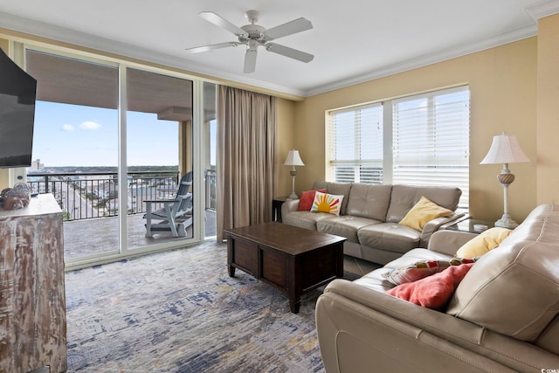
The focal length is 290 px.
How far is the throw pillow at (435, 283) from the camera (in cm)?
110.0
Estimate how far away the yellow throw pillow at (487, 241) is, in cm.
186.9
